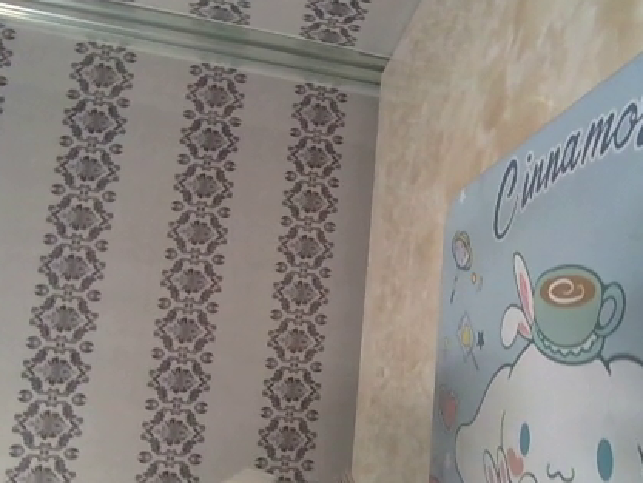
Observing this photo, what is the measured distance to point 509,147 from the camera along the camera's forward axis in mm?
362

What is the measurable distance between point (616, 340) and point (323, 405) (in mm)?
649

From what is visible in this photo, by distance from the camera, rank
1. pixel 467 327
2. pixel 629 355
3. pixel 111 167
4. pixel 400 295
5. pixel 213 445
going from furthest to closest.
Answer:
1. pixel 111 167
2. pixel 213 445
3. pixel 400 295
4. pixel 467 327
5. pixel 629 355

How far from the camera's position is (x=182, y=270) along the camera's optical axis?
0.748 meters

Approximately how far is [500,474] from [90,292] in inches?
25.52

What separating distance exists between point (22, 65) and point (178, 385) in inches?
16.52

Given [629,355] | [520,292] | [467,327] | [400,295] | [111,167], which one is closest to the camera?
[629,355]

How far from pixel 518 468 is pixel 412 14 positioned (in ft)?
2.167

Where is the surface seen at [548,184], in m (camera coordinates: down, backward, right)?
(-0.015, -0.152, 0.058)

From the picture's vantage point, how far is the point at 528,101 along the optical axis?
347 millimetres

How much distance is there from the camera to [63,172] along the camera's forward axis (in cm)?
75.1

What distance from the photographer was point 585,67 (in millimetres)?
288

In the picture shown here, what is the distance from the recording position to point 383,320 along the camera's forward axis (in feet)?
1.998

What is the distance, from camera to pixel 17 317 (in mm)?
707

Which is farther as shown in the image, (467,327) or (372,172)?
(372,172)

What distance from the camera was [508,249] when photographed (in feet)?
0.554

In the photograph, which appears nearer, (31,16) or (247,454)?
(247,454)

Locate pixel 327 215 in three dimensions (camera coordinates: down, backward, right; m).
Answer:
(-0.033, -0.792, 0.009)

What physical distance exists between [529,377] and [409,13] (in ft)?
2.125

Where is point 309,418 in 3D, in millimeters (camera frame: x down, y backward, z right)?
(216, -729, -15)

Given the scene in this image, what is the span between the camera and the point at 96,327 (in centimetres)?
71.8

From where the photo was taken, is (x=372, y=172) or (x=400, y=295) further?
(x=372, y=172)

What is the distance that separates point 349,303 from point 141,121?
0.339 m
